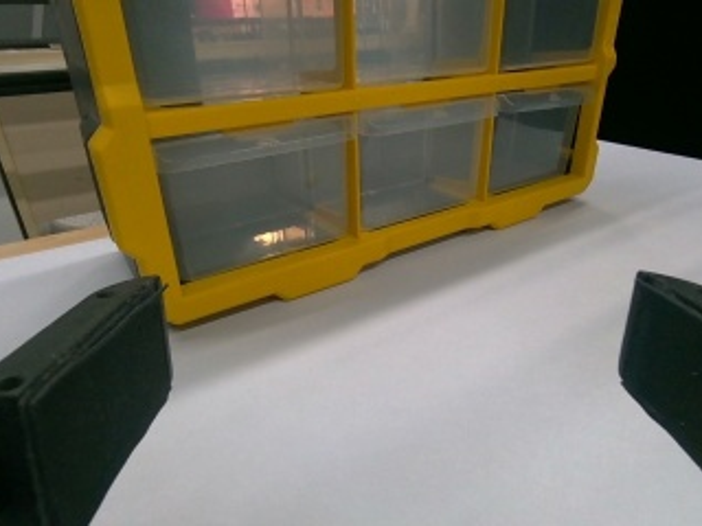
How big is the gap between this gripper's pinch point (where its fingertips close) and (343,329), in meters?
0.16

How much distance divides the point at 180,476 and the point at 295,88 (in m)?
0.20

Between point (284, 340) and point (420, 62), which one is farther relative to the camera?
point (420, 62)

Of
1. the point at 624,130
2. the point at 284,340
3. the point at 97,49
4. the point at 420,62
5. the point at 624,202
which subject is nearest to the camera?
the point at 97,49

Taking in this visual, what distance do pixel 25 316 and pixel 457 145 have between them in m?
0.31

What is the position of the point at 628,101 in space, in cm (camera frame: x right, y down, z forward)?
(60.1, -35.0, 103.5)

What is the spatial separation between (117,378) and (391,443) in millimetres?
143

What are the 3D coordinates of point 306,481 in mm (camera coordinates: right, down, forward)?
(-17, 83, 180)

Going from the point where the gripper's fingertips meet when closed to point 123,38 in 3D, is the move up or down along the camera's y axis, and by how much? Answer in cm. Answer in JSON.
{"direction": "up", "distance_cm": 10.5}

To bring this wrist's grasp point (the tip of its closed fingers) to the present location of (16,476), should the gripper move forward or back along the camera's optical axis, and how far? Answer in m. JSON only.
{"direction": "back", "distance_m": 0.057}

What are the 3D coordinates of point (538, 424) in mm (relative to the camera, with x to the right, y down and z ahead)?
(80, 69, 203)

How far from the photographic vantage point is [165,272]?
0.814ft

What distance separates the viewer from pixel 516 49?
1.138ft

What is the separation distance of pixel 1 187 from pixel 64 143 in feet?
0.61

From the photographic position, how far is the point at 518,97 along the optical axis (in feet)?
1.16

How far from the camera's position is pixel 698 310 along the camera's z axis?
0.07 meters

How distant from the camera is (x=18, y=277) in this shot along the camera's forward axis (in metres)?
0.34

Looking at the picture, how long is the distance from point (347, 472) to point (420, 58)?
0.25m

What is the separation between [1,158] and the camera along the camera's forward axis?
1.13 metres

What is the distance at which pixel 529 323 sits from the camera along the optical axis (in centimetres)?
26.9

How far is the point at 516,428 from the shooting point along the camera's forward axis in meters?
0.20

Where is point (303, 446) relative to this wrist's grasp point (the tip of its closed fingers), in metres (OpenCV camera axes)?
(-0.028, 0.068, 0.082)

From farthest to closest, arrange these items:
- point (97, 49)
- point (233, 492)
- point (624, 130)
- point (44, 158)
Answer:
1. point (44, 158)
2. point (624, 130)
3. point (97, 49)
4. point (233, 492)

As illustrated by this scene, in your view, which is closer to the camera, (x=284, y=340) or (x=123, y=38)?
(x=123, y=38)

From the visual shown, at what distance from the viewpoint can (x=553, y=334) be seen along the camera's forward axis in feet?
0.85

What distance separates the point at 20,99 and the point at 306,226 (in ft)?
3.81

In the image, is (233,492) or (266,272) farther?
(266,272)
